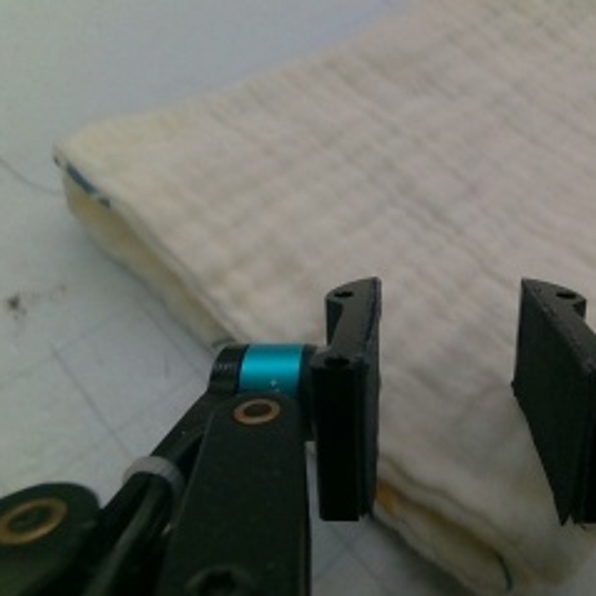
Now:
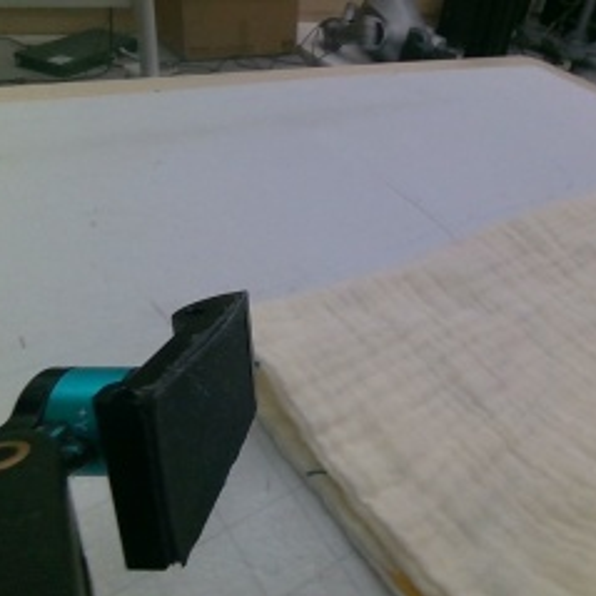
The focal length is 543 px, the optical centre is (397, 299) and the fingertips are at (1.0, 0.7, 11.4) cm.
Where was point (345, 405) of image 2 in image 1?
[247, 240]
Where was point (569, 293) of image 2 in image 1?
[559, 59]
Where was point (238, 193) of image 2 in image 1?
out of view
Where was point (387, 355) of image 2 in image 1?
[308, 168]
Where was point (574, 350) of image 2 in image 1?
[569, 133]
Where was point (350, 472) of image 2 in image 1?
[259, 331]
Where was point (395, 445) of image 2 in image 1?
[321, 284]
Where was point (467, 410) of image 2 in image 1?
[425, 227]
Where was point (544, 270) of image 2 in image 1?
[525, 34]
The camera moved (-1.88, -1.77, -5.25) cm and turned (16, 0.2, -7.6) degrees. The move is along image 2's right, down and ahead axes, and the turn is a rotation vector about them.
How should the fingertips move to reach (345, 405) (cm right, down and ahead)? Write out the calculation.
Match in image 1: (247, 240)
Lens distortion: small
Corrected for the turn = (247, 240) rotated by (-16, -0.2, 7.6) degrees = (243, 373)
Disparity in x = 243 - 345 = -102 px
Pixels from centre = 243 - 397 = -154 px
Depth = (focal length × move right - pixels from centre × move ahead) / disparity = (543 × (-1.88) - (-154) × (-5.25)) / (-102) = (-1020.84 - 808.5) / (-102) = -1829.34 / (-102) = 17.9 cm
Right of the camera = (x - centre x) × depth / focal length = (345 - 397) × 17.9 / 543 = -1.7 cm
Down from the camera = (y - centre y) × depth / focal length = (405 - 299) × 17.9 / 543 = 3.5 cm
Offset = (right, down, depth) - fingertips = (-1.7, 3.5, 17.9) - (1.0, 0.7, 11.4) = (-2.7, 2.8, 6.5) cm
Would closing now pinch that exact spot? no
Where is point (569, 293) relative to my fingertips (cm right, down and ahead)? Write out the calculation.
Match in image 1: (559, 59)
Lens distortion: small
Corrected for the turn = (559, 59) rotated by (-16, -0.2, 7.6) degrees = (564, 245)
Disparity in y = 245 - 293 = -48 px
Pixels from centre = 245 - 299 = -54 px
Depth = (focal length × move down - pixels from centre × move ahead) / disparity = (543 × (-1.77) - (-54) × (-5.25)) / (-48) = (-961.11 - 283.5) / (-48) = -1244.61 / (-48) = 25.9 cm
Right of the camera = (x - centre x) × depth / focal length = (569 - 397) × 25.9 / 543 = 8.2 cm
Down from the camera = (y - centre y) × depth / focal length = (293 - 299) × 25.9 / 543 = -0.3 cm
Offset = (right, down, depth) - fingertips = (8.2, -0.3, 25.9) - (1.0, 0.7, 11.4) = (7.2, -1.0, 14.5) cm
Would closing now pinch that exact spot? no
